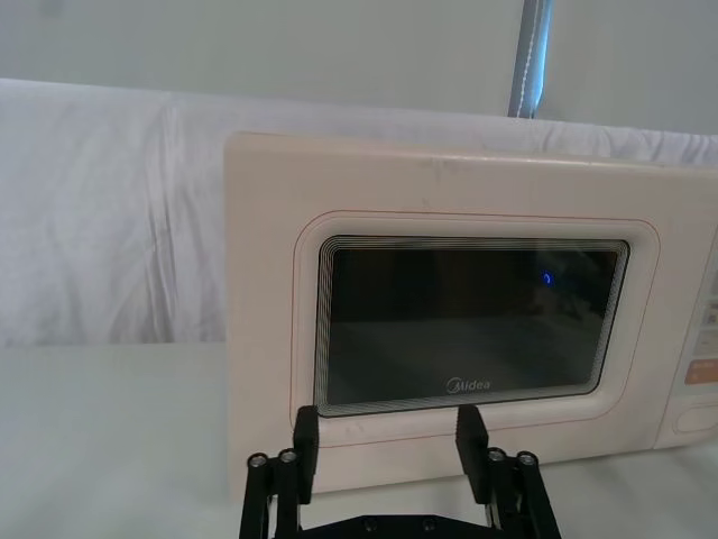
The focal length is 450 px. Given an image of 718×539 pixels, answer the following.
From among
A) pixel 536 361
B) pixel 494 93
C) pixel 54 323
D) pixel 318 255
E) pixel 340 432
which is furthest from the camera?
pixel 494 93

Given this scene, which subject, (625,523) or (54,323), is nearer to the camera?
(625,523)

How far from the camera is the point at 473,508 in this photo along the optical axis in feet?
1.052

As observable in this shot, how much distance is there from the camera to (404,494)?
0.328 m

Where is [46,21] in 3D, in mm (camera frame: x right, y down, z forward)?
(-480, -378, 671)

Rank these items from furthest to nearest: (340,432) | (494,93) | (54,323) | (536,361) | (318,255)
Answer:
(494,93) > (54,323) > (536,361) > (340,432) > (318,255)

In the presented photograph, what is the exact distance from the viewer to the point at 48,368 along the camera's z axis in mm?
475

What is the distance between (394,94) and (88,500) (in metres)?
0.764

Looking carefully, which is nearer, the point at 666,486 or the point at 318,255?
the point at 318,255

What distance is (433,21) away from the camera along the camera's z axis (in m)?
0.813

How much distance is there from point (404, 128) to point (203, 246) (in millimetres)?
315

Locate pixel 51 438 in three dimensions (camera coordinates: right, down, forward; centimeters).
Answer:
(-26.2, 14.2, 37.1)

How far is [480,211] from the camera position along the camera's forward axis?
0.892ft

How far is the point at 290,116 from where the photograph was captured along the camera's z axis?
0.579 metres

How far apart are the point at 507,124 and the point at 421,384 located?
18.71 inches

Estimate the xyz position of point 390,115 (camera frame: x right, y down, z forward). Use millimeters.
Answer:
(39, -212, 606)

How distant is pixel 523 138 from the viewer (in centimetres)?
64.7

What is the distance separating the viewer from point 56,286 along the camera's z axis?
568 mm

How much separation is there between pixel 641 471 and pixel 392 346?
25.3 cm

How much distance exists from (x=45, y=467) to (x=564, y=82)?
1.013 m

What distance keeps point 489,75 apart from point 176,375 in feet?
2.521

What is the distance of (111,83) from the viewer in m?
0.707

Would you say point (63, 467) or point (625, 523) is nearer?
point (625, 523)
